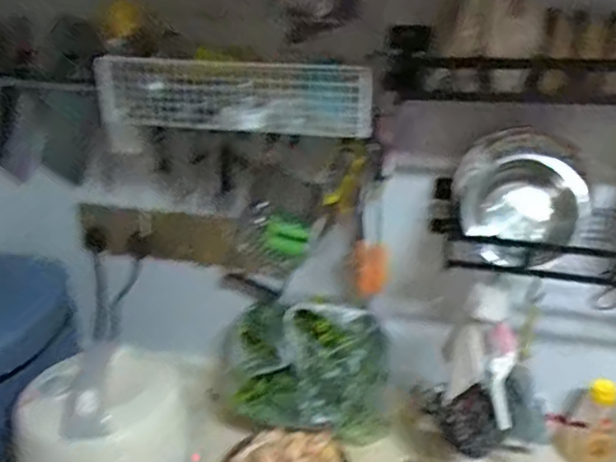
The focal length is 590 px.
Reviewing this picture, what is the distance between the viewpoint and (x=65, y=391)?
0.78 metres

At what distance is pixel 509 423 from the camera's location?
78.9cm

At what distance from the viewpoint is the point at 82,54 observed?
92.8 cm

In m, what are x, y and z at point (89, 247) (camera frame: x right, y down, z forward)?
(-0.398, 0.030, 1.102)

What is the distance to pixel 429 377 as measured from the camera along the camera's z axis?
1.02 meters

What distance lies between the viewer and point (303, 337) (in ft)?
3.11

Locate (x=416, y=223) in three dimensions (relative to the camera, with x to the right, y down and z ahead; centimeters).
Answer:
(17.1, -1.2, 92.3)

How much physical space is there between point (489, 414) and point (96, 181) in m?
0.73

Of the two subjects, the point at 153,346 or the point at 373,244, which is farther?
the point at 153,346

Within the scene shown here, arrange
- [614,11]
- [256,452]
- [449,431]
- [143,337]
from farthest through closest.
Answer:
1. [143,337]
2. [256,452]
3. [449,431]
4. [614,11]

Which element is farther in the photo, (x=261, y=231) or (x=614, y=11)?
(x=261, y=231)

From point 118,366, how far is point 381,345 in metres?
0.41

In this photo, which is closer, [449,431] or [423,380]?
[449,431]

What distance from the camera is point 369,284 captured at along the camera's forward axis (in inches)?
36.23

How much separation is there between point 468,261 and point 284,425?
403 millimetres

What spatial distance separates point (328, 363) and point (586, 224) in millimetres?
432

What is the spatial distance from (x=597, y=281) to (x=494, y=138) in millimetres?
231

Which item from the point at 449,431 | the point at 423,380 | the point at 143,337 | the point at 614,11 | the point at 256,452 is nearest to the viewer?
the point at 614,11

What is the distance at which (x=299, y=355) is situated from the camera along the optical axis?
94.0cm

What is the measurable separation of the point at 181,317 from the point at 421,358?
17.51 inches

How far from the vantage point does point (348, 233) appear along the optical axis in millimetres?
922

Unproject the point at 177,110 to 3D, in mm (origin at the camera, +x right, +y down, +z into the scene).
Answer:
(-174, -161, 798)

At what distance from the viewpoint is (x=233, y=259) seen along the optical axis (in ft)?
3.39
